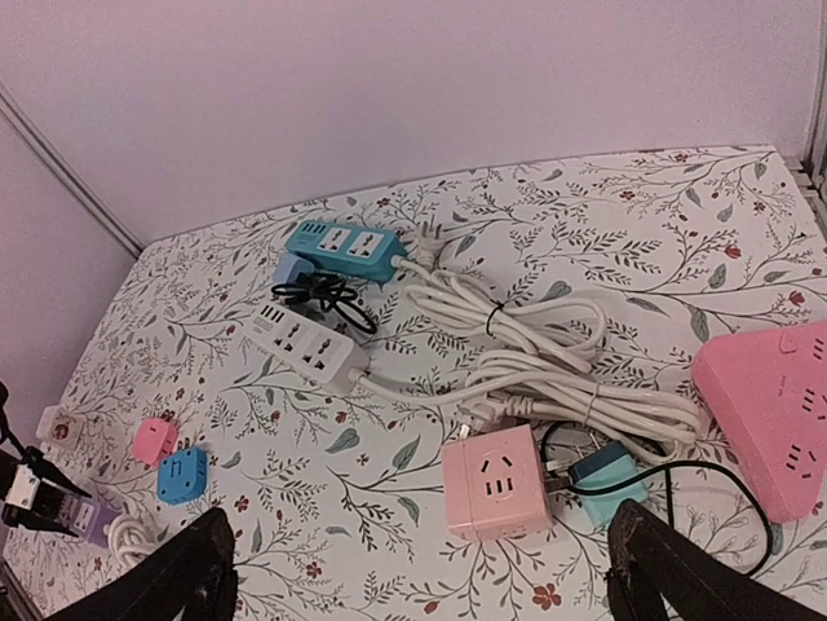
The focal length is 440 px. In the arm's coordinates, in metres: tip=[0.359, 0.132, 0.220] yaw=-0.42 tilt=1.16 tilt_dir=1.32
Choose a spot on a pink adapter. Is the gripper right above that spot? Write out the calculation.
Pink adapter: pixel (759, 381)
Where the gripper would land: (539, 580)
Offset right in the image ≈ 0.167 m
Offset up in the image ≈ 0.084 m
Image right, in the arm's axes = (cos(yaw), sin(yaw)) = (cos(-0.42), sin(-0.42)) = (0.913, -0.408)
Image up, in the arm's axes = (-sin(yaw), cos(yaw)) = (0.408, 0.913)
Move = offset right × image right + offset up × image up = 0.167 × (0.913, -0.408) + 0.084 × (0.408, 0.913) = (0.187, 0.009) m
New position = tip + move = (0.359, 0.132) + (0.187, 0.009) = (0.546, 0.141) m
Distance to move = √(0.187² + 0.009²) = 0.187 m
Lined up (within 0.02 m)? 0.187 ≥ 0.02, so no
